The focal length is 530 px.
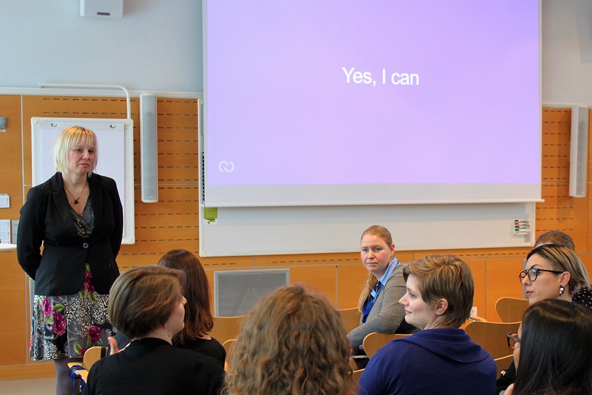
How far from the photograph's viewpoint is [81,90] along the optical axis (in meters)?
4.39

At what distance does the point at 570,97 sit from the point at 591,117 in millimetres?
294

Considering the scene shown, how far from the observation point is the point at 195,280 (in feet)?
6.59

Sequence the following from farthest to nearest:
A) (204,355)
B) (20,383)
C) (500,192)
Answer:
(500,192) > (20,383) > (204,355)

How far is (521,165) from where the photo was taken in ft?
16.8

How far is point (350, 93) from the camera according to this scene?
4777 mm

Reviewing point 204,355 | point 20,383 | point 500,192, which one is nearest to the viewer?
point 204,355

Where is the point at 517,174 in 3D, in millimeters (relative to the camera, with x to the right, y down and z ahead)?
(2150, -227, 5113)

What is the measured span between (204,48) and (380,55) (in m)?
1.59

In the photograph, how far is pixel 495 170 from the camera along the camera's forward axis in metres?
5.07

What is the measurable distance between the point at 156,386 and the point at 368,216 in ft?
11.8

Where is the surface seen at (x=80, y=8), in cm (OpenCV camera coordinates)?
(-179, -157, 438)

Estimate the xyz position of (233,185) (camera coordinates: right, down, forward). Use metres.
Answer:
(-0.53, -0.10, 4.52)

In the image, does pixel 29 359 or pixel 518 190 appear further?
pixel 518 190

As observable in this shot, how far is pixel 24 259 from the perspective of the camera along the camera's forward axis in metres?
2.65

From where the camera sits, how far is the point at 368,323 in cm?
277

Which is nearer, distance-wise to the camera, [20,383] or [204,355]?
[204,355]

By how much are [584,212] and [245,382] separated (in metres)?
5.24

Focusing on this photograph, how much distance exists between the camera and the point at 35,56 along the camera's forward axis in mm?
4367

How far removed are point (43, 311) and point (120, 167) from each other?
1959mm

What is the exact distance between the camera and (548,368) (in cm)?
133

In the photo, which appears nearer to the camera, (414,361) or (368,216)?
(414,361)

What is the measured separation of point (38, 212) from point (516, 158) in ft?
14.0
